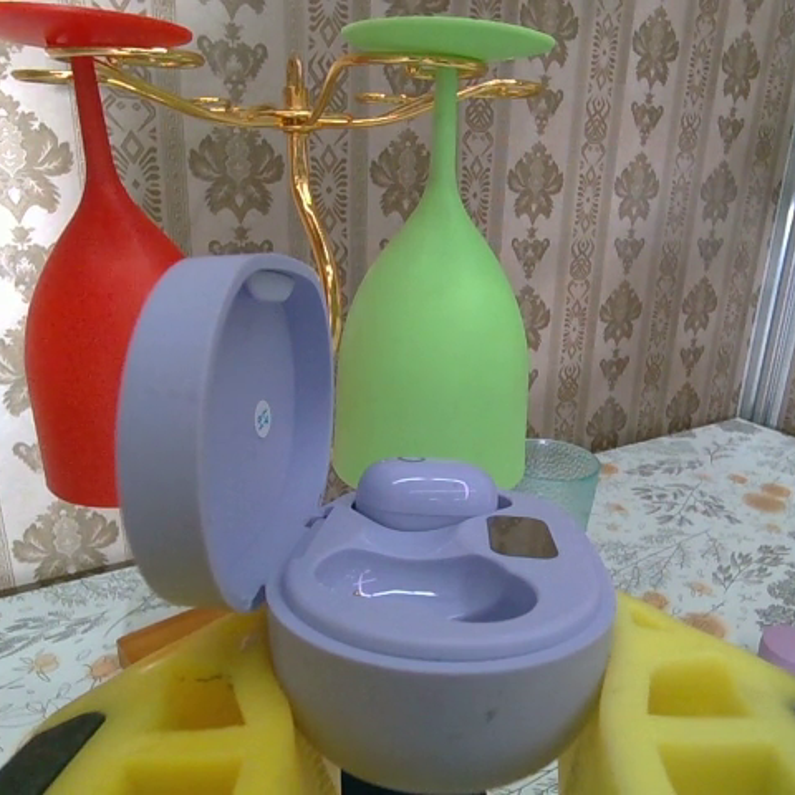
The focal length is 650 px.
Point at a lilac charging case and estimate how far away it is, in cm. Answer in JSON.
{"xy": [441, 655], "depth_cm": 5.6}
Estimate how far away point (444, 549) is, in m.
0.081
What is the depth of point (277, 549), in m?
0.079
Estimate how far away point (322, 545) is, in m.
0.078
